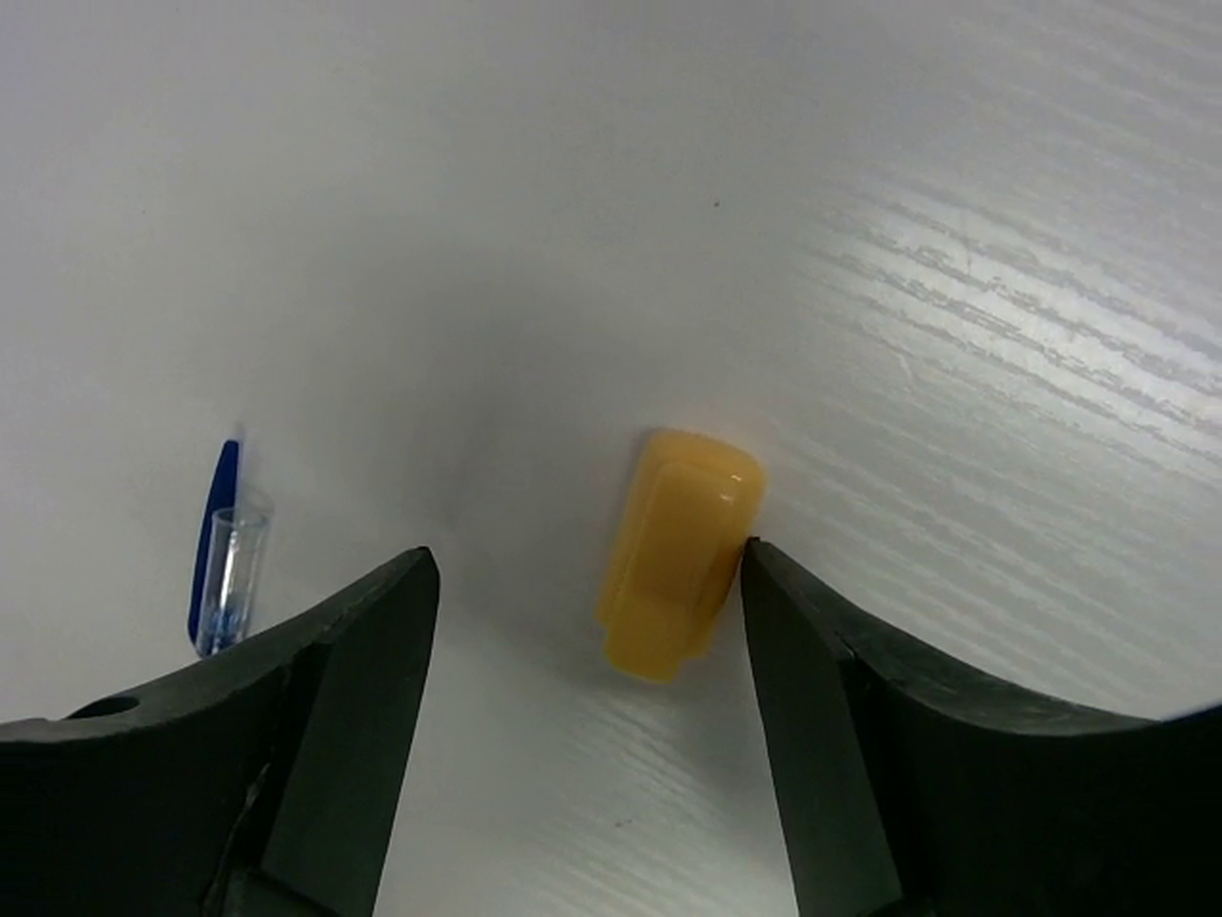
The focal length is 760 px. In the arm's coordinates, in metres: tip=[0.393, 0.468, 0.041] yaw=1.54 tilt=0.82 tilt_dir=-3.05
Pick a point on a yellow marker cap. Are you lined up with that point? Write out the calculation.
Yellow marker cap: pixel (697, 488)
Where the gripper would land if it went straight down: (592, 557)
Error right in the image ≈ 0.023 m
Error up in the image ≈ 0.016 m
Image right, in the arm's axes = (cos(yaw), sin(yaw)) = (cos(1.54), sin(1.54)) = (0.031, 1.000)
Image up, in the arm's axes = (-sin(yaw), cos(yaw)) = (-1.000, 0.031)
Move = error right × image right + error up × image up = 0.023 × (0.031, 1.000) + 0.016 × (-1.000, 0.031) = (-0.015, 0.023) m
Goal = tip + move = (0.393, 0.468) + (-0.015, 0.023) = (0.378, 0.491) m
Distance to move = √((-0.015)² + 0.023²) = 0.027 m
Lined up (within 0.02 m)? 0.027 ≥ 0.02, so no
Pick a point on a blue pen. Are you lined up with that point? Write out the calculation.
Blue pen: pixel (222, 495)
Where the gripper would land if it went straight down: (592, 557)
Error right in the image ≈ -0.081 m
Error up in the image ≈ 0.012 m
Image right, in the arm's axes = (cos(yaw), sin(yaw)) = (cos(1.54), sin(1.54)) = (0.031, 1.000)
Image up, in the arm's axes = (-sin(yaw), cos(yaw)) = (-1.000, 0.031)
Move = error right × image right + error up × image up = -0.081 × (0.031, 1.000) + 0.012 × (-1.000, 0.031) = (-0.015, -0.081) m
Goal = tip + move = (0.393, 0.468) + (-0.015, -0.081) = (0.378, 0.387) m
Distance to move = √((-0.015)² + (-0.081)²) = 0.082 m
Lined up (within 0.02 m)? 0.082 ≥ 0.02, so no
